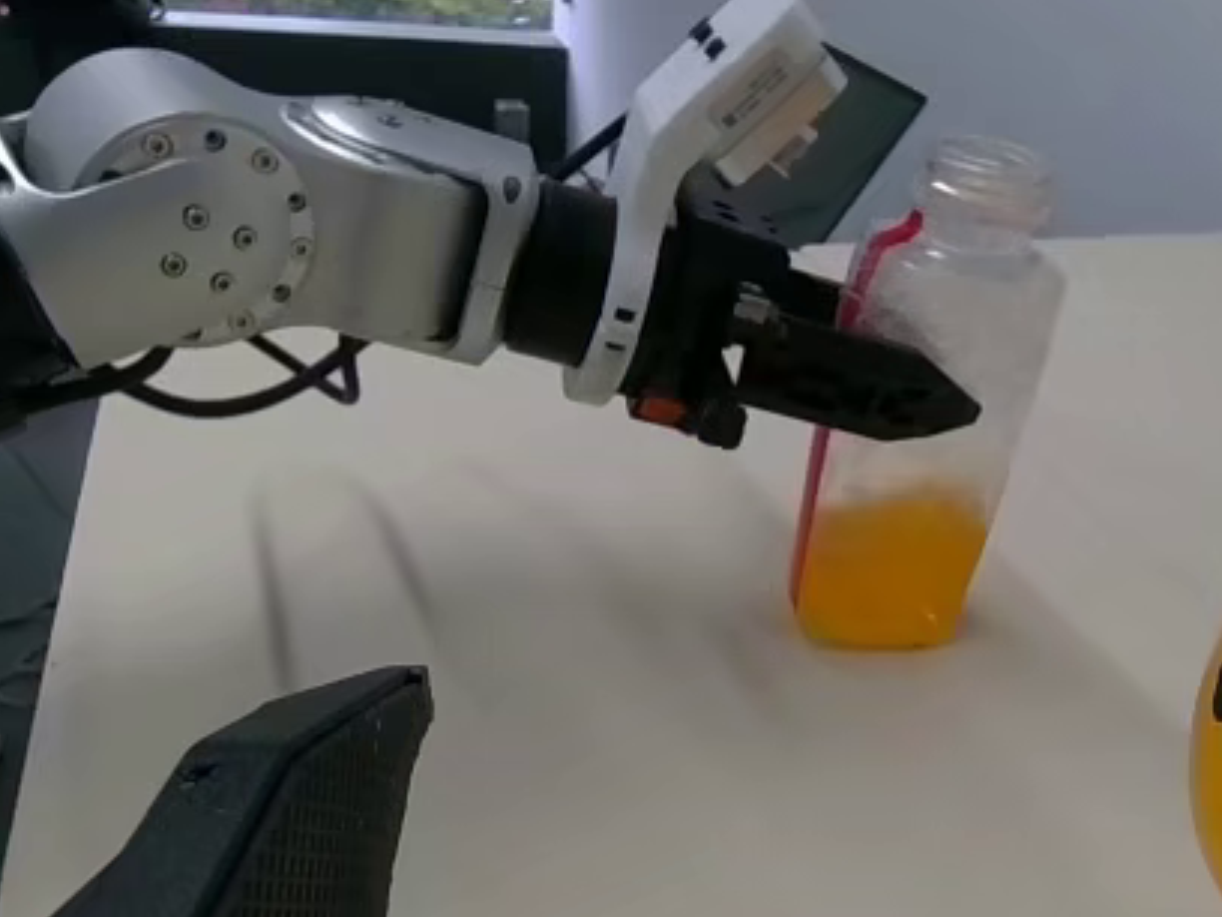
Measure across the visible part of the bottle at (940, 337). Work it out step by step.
Physical size ≈ 16.1 cm
Endpoints: (852, 645), (998, 141)
Apparent size = √((998 - 852)² + (645 - 141)²) = 525 px
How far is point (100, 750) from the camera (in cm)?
31.7
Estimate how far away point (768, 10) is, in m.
0.291
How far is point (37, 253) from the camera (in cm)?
26.4
